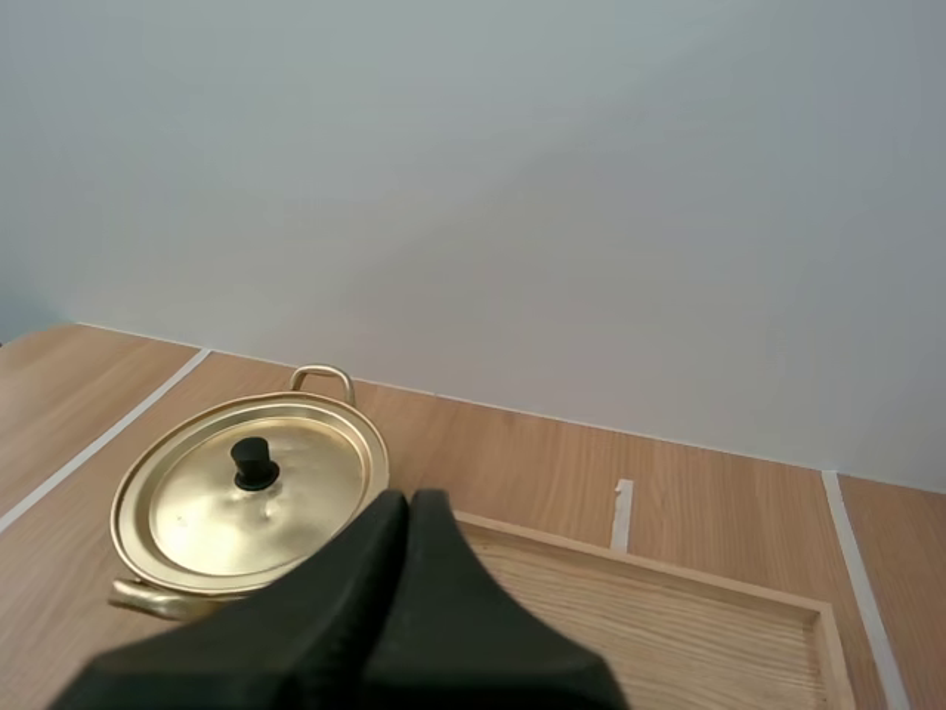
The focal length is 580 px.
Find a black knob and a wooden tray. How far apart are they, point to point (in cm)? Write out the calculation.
Black knob: at (257, 469), depth: about 35.3 cm
Wooden tray: at (688, 639), depth: about 35.0 cm
Difference in the image plane: about 28.5 cm
Depth difference = 35.3 - 35.0 = 0.3 cm
Total distance = sqrt(difference in the image plane^2 + depth difference^2) = sqrt(28.5^2 + 0.3^2) = 28.5 cm
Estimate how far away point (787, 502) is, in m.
0.452
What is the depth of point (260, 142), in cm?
45.9
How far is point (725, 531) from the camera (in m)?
0.426
